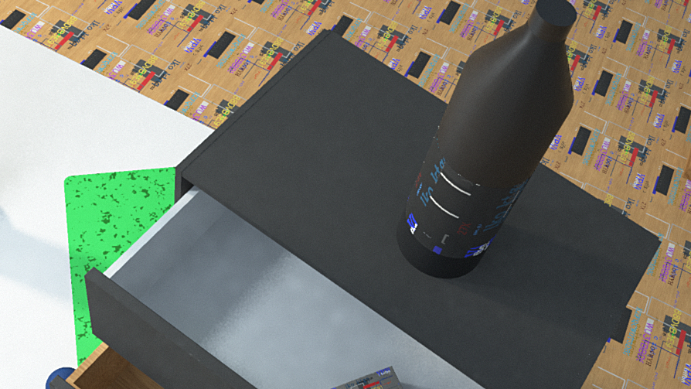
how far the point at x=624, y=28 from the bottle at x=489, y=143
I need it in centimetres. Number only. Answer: 193.4
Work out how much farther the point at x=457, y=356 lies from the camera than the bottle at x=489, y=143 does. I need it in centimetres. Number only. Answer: 12.6
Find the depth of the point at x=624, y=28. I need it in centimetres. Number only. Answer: 244.8
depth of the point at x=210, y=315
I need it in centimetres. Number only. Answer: 93.0
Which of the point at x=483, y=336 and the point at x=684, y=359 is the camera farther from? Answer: point at x=684, y=359
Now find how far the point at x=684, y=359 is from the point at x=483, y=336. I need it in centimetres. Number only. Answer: 124.6
